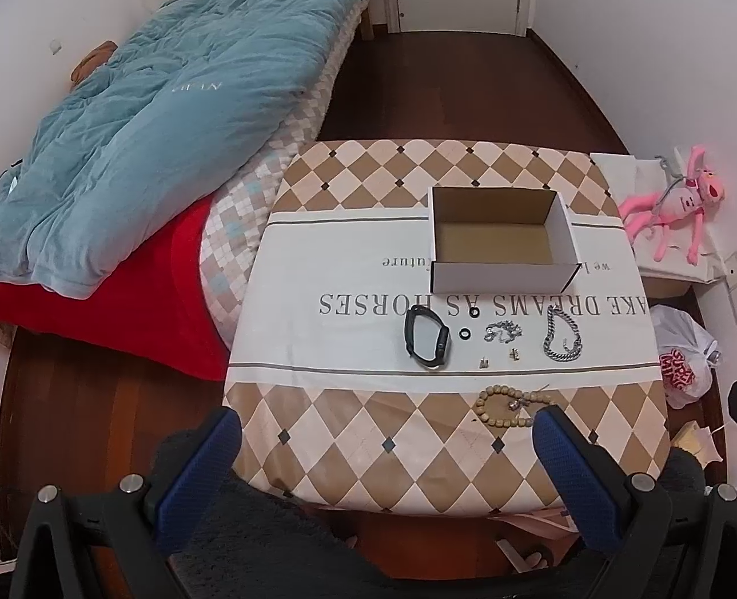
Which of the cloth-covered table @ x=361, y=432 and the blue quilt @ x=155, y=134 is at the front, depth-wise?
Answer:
cloth-covered table
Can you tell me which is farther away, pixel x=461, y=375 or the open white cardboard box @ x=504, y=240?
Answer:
open white cardboard box @ x=504, y=240
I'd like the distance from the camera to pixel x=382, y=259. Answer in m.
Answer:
0.469
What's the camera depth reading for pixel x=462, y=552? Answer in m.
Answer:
0.615
